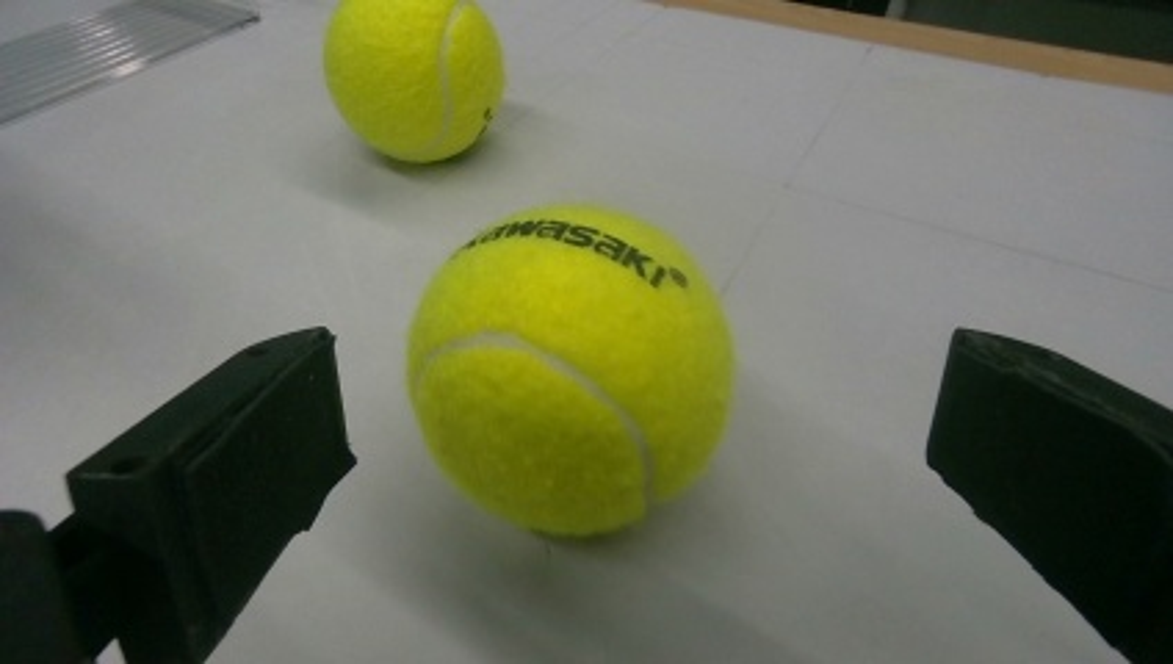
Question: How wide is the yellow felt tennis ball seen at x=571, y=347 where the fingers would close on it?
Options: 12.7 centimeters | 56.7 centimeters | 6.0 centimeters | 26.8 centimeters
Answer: 6.0 centimeters

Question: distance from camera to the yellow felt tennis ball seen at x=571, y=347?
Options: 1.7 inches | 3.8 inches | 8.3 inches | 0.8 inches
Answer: 3.8 inches

